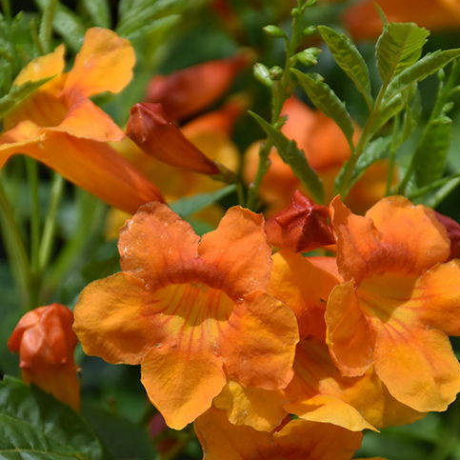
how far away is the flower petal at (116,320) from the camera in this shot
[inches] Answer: about 6.7 in
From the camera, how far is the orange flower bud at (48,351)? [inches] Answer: about 7.4 in
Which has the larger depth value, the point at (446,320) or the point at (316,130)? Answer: the point at (316,130)
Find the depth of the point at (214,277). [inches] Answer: about 6.8 in
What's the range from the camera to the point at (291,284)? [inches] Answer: about 6.8 in
